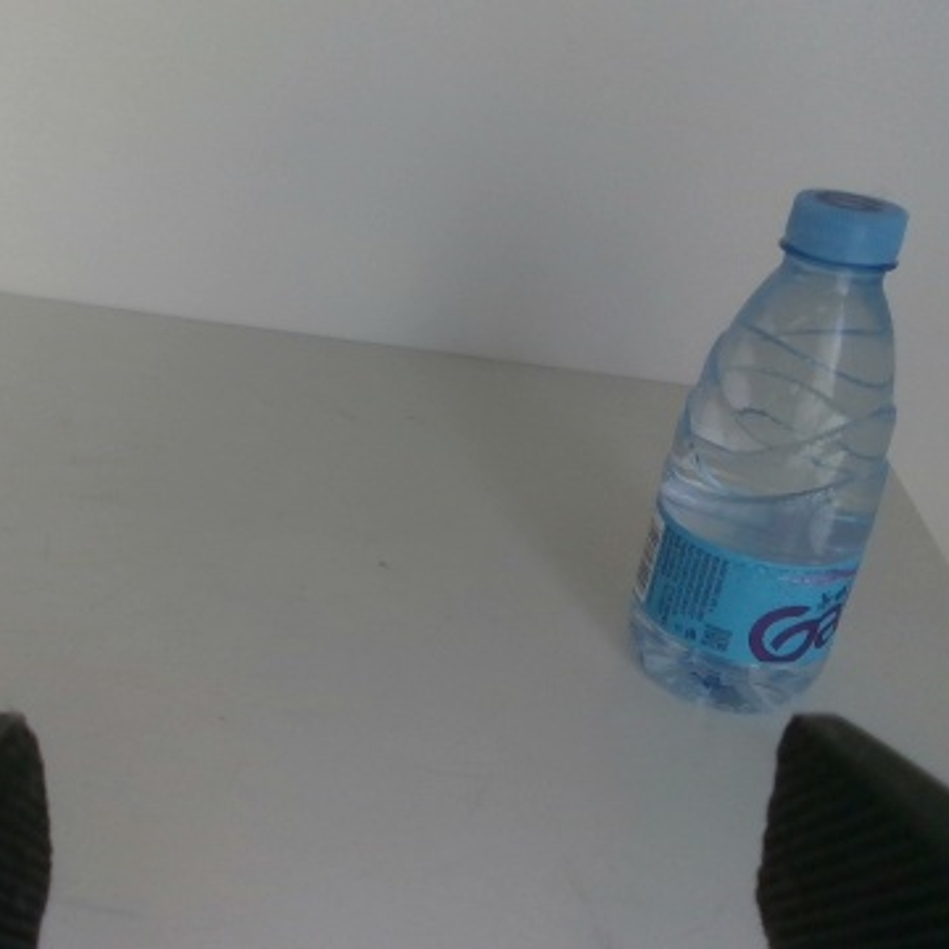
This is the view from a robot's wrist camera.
1. What length does the bottle seen at (776,475) have?
roughly 16.0 cm
2. depth of the bottle seen at (776,475)
roughly 34.7 cm
